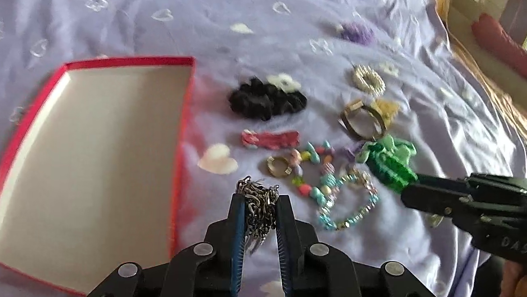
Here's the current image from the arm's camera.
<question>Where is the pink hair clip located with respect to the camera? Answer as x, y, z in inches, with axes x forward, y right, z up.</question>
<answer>[10.1, 0.5, 0.0]</answer>
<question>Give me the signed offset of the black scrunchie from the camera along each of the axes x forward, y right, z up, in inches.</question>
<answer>[10.9, 0.3, 1.7]</answer>
